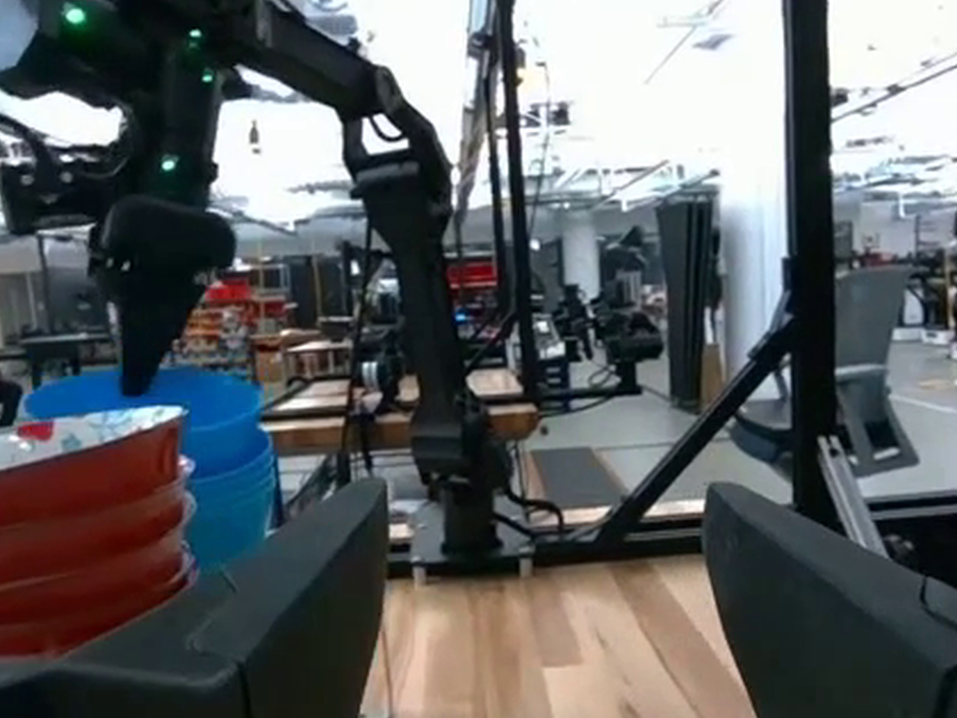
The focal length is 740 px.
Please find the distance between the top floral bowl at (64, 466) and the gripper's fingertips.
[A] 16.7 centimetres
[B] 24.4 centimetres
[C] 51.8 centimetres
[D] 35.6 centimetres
A
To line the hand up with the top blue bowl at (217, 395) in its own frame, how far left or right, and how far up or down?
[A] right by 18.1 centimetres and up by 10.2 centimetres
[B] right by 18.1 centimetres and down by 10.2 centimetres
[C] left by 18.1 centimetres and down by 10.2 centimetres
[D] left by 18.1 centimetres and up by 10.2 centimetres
C
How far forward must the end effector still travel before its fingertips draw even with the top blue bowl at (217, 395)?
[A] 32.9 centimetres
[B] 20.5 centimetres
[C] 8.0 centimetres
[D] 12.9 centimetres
A
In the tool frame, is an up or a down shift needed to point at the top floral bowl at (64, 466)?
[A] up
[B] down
B
